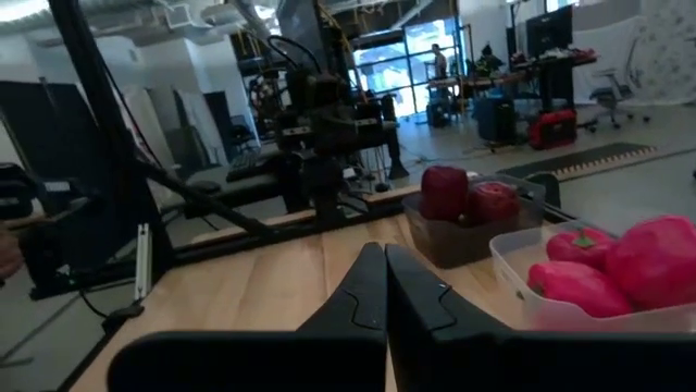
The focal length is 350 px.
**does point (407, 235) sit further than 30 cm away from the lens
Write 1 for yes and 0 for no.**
1

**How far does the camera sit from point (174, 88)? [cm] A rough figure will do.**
493 cm.

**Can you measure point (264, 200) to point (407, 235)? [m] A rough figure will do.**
0.57 m.

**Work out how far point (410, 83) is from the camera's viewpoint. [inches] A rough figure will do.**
219 in.

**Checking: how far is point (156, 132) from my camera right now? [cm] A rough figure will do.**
440 cm.

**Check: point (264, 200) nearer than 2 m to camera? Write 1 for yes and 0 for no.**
1

